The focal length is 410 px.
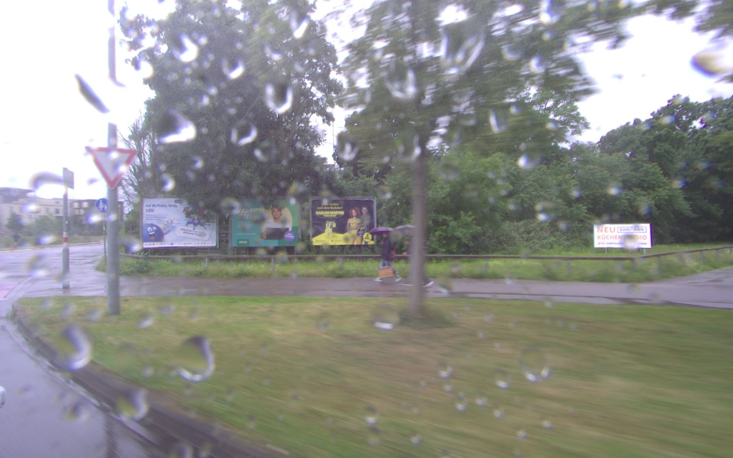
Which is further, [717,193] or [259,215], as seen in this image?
[717,193]

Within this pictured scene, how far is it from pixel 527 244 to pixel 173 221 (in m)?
20.5

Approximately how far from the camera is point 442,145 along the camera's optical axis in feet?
22.2

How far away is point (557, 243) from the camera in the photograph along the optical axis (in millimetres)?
28019

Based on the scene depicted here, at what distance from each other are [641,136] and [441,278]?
1398 inches

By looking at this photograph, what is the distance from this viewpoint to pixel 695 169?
1720 inches

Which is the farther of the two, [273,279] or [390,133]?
[273,279]

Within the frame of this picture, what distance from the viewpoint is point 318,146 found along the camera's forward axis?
935 inches

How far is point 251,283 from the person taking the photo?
42.2 feet

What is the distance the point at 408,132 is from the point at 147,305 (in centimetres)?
685

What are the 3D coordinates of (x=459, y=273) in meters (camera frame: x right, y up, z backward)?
(3.13, -1.44, -13.61)

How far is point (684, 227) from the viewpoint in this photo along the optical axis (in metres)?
42.2

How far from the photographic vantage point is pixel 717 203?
1730 inches

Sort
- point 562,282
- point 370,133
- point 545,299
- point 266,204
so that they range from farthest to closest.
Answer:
1. point 266,204
2. point 562,282
3. point 545,299
4. point 370,133

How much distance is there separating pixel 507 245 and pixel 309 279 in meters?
15.7

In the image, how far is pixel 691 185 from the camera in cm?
4412

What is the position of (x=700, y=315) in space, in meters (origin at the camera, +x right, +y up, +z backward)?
(6.25, -1.55, -7.61)

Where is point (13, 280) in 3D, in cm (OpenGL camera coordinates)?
(-1211, -169, -1388)

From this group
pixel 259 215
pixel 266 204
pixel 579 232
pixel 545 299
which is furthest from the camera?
pixel 579 232

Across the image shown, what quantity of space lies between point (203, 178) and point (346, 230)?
7966mm

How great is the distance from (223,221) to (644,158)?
122 ft

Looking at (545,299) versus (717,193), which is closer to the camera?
(545,299)

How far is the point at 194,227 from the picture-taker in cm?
2133
